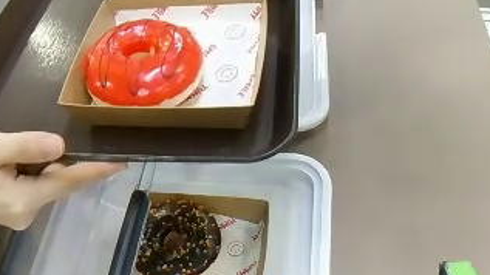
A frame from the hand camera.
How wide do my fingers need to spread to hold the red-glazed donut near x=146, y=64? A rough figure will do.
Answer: Around 9 centimeters, I'd say.
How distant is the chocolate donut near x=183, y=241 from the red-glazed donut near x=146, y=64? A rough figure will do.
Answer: I'd say 21 centimeters.
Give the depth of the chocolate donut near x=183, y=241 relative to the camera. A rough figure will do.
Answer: About 55 centimeters from the camera.
